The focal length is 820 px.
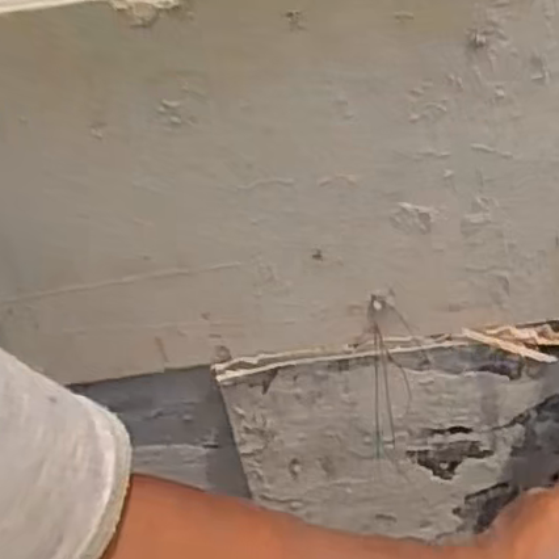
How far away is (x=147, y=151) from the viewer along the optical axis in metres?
0.39

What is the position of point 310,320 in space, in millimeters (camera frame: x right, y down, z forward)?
(18, 23, 478)

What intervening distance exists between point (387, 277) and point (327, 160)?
3.54 inches

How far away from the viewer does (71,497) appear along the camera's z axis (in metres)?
0.35

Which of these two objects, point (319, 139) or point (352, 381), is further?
point (352, 381)

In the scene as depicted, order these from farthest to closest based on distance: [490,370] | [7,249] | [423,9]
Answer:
1. [490,370]
2. [7,249]
3. [423,9]

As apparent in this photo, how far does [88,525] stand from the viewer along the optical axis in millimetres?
360

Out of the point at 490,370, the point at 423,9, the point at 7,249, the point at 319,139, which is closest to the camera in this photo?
the point at 423,9

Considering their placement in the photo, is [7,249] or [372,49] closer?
[372,49]

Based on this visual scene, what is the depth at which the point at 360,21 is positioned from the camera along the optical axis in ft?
1.12

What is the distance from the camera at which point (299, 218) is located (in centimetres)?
42.2

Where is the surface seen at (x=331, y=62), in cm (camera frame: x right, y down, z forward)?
(2.3, -9.6, 35.6)

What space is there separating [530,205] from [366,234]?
8.7cm

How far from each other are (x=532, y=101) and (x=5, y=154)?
24.6 cm

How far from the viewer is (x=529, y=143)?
0.39 m

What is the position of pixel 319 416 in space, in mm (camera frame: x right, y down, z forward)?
(26, 87, 540)

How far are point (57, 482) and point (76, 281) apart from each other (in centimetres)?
13.6

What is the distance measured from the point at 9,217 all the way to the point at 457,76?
226 millimetres

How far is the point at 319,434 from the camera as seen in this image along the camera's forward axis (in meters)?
0.56

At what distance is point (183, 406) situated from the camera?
0.57 metres

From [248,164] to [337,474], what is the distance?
10.85 inches

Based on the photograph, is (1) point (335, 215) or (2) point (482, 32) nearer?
(2) point (482, 32)
